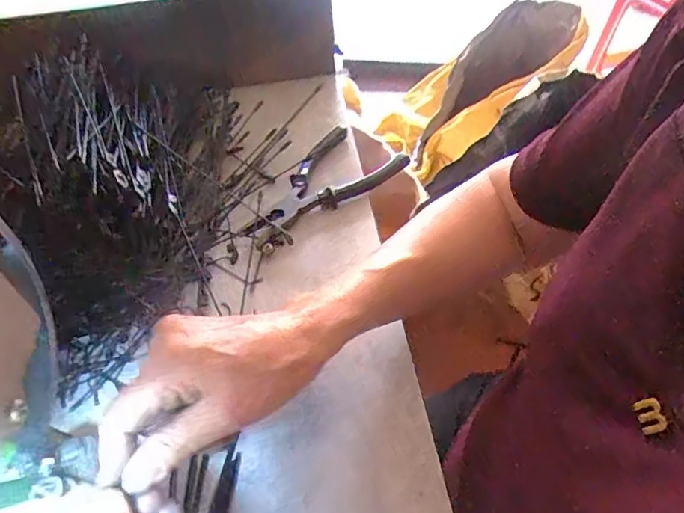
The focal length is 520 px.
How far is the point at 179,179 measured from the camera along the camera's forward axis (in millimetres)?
489

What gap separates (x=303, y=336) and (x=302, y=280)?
0.16m

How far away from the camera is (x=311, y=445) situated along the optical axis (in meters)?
0.34

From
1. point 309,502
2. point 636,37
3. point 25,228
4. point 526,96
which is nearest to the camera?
point 309,502

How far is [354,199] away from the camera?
498 mm

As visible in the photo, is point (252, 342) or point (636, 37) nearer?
point (252, 342)

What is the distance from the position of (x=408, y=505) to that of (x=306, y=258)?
8.46 inches

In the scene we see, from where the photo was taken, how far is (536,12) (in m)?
0.96

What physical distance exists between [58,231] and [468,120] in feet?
2.39

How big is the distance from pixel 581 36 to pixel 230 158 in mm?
733

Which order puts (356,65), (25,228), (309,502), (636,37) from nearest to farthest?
(309,502), (25,228), (636,37), (356,65)

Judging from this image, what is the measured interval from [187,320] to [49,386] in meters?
0.09

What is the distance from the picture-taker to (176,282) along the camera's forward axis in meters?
0.43

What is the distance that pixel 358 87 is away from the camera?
2132 mm

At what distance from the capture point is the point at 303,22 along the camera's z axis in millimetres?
724

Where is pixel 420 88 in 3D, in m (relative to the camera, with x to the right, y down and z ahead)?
(0.152, -0.327, 1.012)

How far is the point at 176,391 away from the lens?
251mm

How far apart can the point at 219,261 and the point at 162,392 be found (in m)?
0.21

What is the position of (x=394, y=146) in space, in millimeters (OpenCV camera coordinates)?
(99, -206, 972)

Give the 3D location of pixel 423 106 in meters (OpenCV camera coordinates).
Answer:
(0.154, -0.285, 0.987)

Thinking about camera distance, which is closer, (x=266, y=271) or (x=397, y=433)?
(x=397, y=433)

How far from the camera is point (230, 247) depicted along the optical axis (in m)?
0.47

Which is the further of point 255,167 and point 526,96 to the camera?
point 526,96
